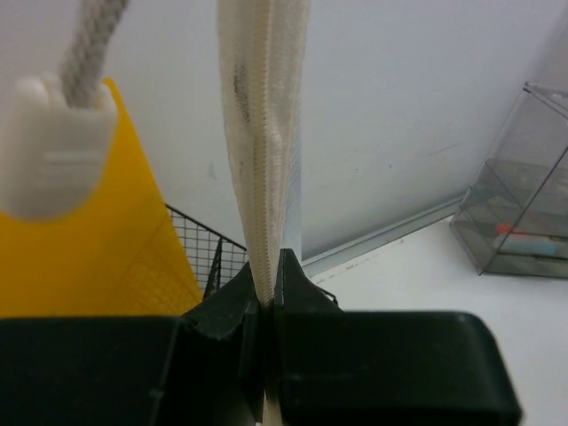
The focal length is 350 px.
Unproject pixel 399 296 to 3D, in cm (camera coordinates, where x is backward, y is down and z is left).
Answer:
(-59.9, 13.7, -19.6)

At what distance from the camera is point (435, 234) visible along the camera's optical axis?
772 mm

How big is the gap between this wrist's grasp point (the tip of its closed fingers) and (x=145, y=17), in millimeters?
289

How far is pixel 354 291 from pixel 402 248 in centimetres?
18.3

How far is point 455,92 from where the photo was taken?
69.3 cm

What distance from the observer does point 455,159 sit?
2.796 ft

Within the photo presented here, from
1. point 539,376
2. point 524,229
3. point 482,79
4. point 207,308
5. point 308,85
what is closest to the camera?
point 207,308

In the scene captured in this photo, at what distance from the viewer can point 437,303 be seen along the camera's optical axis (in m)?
0.598

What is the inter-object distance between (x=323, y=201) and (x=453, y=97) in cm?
35.3

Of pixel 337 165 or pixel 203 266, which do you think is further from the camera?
pixel 337 165

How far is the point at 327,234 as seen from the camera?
0.700 meters

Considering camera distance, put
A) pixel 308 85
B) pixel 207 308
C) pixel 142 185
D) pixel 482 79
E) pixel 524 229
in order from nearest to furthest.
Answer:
pixel 207 308, pixel 142 185, pixel 308 85, pixel 524 229, pixel 482 79

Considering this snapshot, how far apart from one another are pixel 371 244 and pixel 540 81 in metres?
0.633

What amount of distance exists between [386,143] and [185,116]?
1.301 ft

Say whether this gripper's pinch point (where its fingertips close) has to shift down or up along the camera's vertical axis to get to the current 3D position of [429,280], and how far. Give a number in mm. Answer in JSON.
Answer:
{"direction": "down", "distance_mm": 100}

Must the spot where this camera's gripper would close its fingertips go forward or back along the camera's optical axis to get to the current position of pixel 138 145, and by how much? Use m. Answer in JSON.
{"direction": "forward", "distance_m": 0.139}

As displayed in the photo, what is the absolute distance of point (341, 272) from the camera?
2.062 ft

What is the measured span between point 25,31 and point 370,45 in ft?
1.339

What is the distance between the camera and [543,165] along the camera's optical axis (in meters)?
0.558

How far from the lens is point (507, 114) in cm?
88.5

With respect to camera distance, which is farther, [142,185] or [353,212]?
[353,212]

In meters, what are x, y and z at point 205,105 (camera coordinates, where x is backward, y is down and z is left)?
(-0.399, -0.130, 0.093)

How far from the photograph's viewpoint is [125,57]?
1.066 feet

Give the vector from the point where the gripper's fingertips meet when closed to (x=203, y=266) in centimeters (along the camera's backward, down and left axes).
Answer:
(-38.5, 5.9, 12.2)

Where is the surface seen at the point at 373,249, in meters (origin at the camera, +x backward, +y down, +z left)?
(-0.702, 0.065, -0.175)

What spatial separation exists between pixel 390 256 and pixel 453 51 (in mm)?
390

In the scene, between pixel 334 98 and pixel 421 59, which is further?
pixel 421 59
